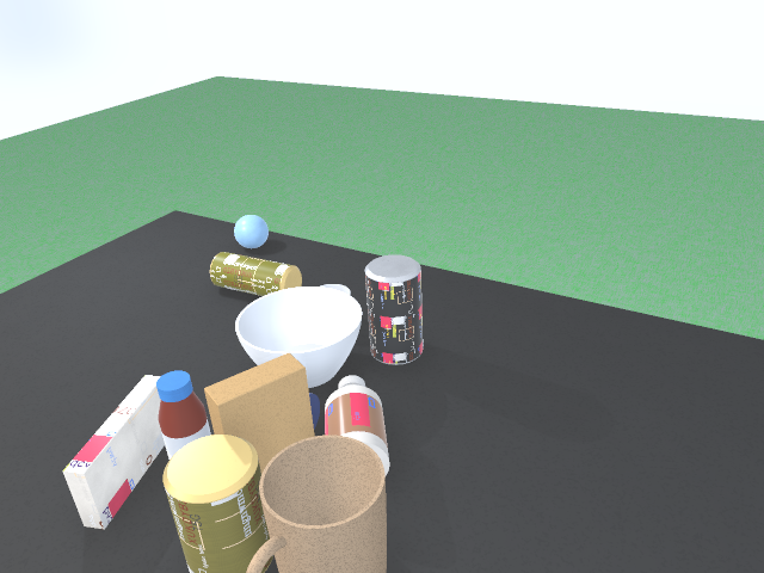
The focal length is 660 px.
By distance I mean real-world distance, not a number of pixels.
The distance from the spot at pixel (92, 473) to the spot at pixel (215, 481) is 15.4 centimetres.
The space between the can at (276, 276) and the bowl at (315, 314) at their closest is 8.8 centimetres.
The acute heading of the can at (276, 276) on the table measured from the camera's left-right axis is 27 deg.
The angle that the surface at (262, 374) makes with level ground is 0 deg.
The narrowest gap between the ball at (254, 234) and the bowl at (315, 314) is 27.9 centimetres.
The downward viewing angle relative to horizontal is 29 deg.
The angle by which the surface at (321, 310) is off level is 67 deg.
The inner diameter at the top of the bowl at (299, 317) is 14.2 centimetres.
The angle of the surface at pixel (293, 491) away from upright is 2 deg.
